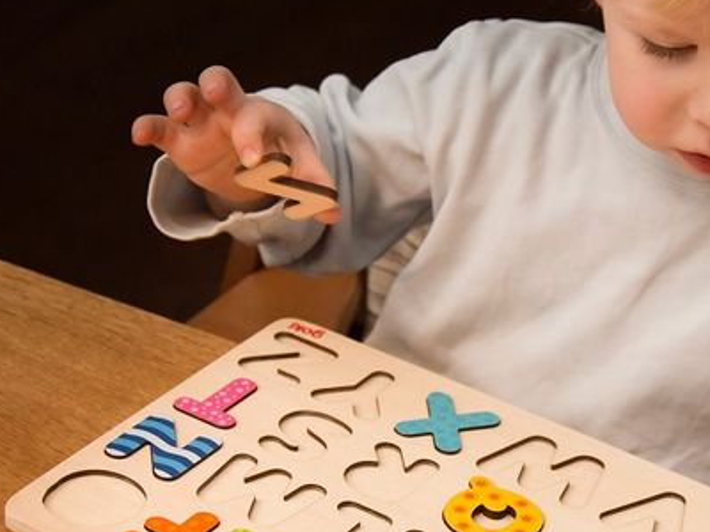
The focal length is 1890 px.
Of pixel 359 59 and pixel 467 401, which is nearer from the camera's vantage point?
pixel 467 401

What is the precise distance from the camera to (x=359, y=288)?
5.00ft

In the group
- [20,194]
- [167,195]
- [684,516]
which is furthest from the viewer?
[20,194]

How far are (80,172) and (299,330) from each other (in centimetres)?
173

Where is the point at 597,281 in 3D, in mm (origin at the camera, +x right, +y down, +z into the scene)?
(175, 11, 1357)

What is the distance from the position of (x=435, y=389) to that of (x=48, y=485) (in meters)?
0.24

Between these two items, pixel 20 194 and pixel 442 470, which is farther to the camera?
pixel 20 194

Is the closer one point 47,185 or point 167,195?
point 167,195

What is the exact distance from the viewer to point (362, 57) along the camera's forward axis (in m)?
3.20

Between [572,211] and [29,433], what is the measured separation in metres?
0.46

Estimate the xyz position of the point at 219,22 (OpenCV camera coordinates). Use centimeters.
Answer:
(-23, -42, 331)

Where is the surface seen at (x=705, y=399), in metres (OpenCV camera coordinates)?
(0.25, 0.09, 1.32)

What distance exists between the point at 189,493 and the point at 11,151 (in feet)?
6.48

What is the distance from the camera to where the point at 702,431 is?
1325 mm

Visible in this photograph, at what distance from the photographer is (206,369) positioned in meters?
1.12

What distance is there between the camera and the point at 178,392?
1.10m

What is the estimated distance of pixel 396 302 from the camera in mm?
1428

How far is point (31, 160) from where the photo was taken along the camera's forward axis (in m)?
2.89

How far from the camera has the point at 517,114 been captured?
4.51 ft

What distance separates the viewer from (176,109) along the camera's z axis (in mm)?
1191

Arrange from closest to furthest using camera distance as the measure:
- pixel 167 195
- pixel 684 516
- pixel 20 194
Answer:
1. pixel 684 516
2. pixel 167 195
3. pixel 20 194

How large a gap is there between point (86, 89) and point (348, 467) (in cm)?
213

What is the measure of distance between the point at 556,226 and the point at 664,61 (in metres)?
0.22
